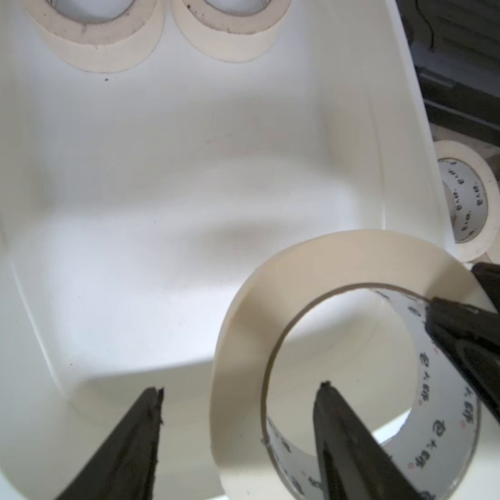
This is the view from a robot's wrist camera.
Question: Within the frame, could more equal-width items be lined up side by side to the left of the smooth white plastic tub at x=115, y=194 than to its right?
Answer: No

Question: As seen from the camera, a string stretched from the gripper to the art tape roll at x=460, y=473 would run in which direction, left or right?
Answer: Right

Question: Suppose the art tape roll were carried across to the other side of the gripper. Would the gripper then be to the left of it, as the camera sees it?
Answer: No

